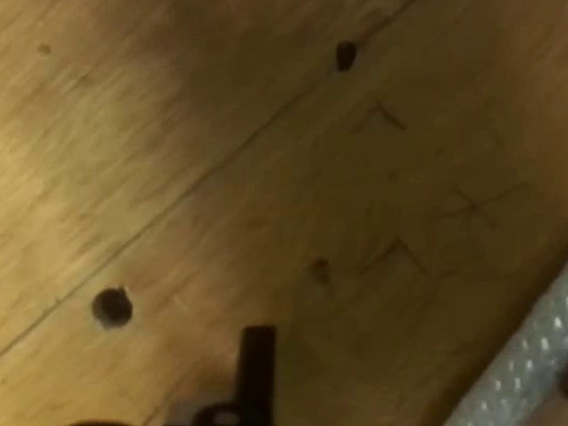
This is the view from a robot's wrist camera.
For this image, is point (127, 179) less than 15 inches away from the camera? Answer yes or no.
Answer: Yes.
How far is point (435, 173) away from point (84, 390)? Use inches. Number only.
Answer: 4
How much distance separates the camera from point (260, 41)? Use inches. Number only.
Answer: 7
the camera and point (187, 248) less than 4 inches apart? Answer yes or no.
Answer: No.
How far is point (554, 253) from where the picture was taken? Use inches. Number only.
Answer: 7
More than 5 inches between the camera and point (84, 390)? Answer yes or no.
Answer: Yes.
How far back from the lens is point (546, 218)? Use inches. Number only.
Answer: 7
